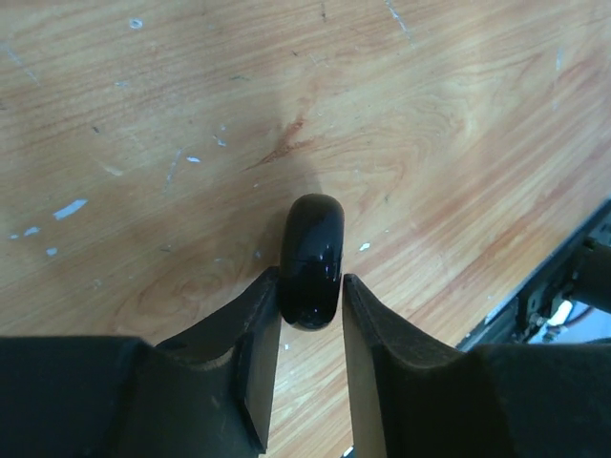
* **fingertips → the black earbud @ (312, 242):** 3.4 centimeters
